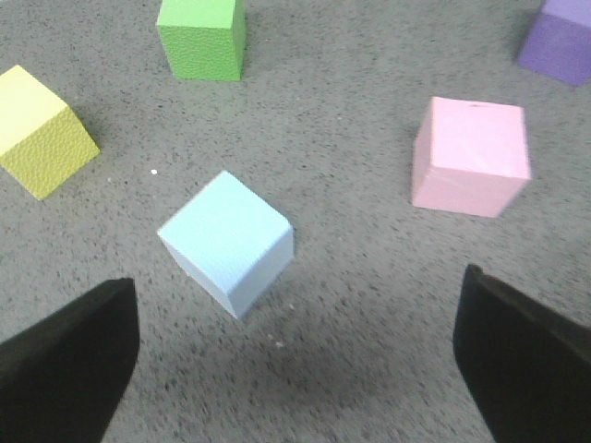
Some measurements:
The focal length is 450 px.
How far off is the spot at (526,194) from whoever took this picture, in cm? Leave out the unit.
35.5
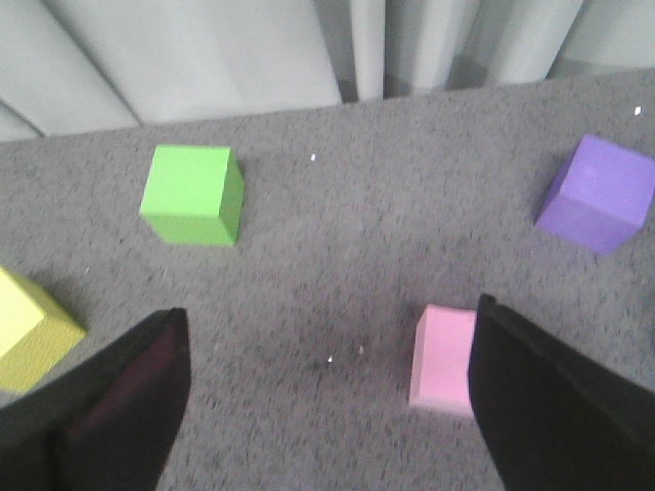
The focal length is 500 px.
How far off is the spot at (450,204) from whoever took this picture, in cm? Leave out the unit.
43.4
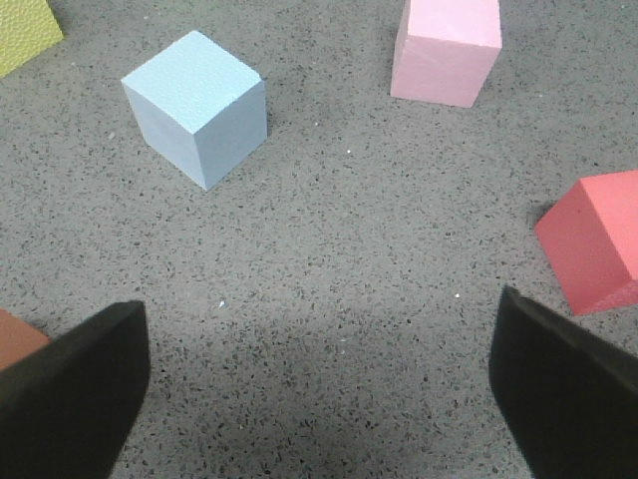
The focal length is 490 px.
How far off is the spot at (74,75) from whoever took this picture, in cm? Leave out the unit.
36.6
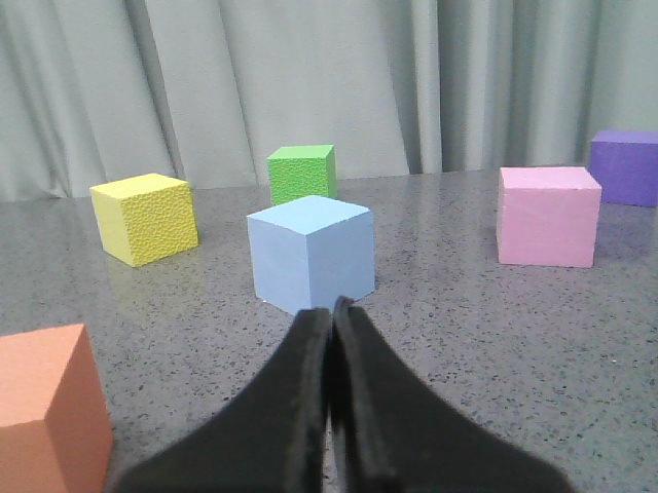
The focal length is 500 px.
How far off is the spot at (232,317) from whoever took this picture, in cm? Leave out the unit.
32.8
